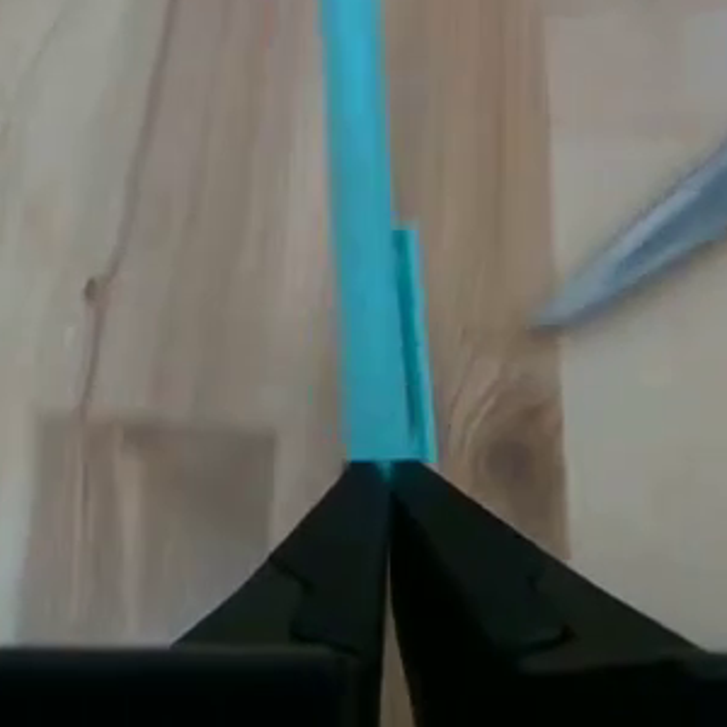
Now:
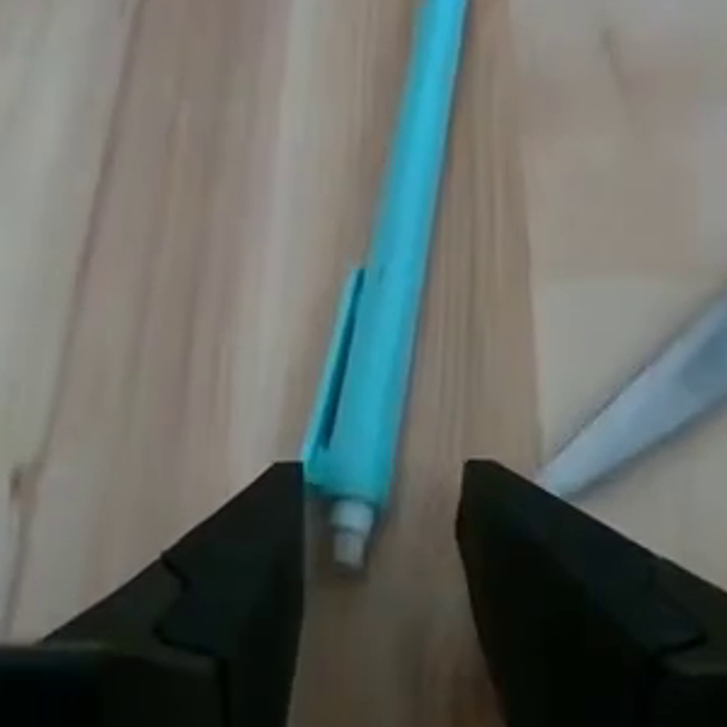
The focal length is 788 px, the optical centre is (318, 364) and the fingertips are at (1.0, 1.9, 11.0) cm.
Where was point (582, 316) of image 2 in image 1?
[594, 171]
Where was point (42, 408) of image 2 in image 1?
[113, 226]
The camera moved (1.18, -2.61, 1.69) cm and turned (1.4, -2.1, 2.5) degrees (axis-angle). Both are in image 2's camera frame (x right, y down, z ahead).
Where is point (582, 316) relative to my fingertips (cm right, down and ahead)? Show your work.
Same point in image 1: (594, 171)
Lens distortion: small
With the camera's turn undone = (594, 171) rotated by (-1.4, 2.1, -2.5) degrees = (617, 176)
Disparity in y = 176 - 316 = -140 px
Pixels from centre = 176 - 364 = -188 px
Depth = (focal length * move down - pixels from centre * move ahead) / disparity = (788 * (-2.61) - (-188) * 1.69) / (-140) = (-2056.68 - (-317.72)) / (-140) = -1738.96 / (-140) = 12.4 cm
Right of the camera = (x - centre x) * depth / focal length = (582 - 318) * 12.4 / 788 = 4.2 cm
Down from the camera = (y - centre y) * depth / focal length = (316 - 364) * 12.4 / 788 = -0.8 cm
From the fingertips = (right, down, depth) - fingertips = (4.2, -0.8, 12.4) - (1.0, 1.9, 11.0) = (3.2, -2.7, 1.4) cm
Is that point where the fingertips would close? no
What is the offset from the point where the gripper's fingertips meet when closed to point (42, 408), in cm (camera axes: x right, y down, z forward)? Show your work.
Same point in image 1: (113, 226)
Lens distortion: small
With the camera's turn undone = (113, 226) rotated by (-1.4, 2.1, -2.5) degrees = (139, 255)
Disparity in y = 255 - 408 = -153 px
Pixels from centre = 255 - 364 = -109 px
Depth = (focal length * move down - pixels from centre * move ahead) / disparity = (788 * (-2.61) - (-109) * 1.69) / (-153) = (-2056.68 - (-184.21)) / (-153) = -1872.47 / (-153) = 12.2 cm
Right of the camera = (x - centre x) * depth / focal length = (42 - 318) * 12.2 / 788 = -4.3 cm
Down from the camera = (y - centre y) * depth / focal length = (408 - 364) * 12.2 / 788 = 0.7 cm
From the fingertips = (right, down, depth) - fingertips = (-4.3, 0.7, 12.2) - (1.0, 1.9, 11.0) = (-5.3, -1.2, 1.2) cm
Is that point where the fingertips would close? no
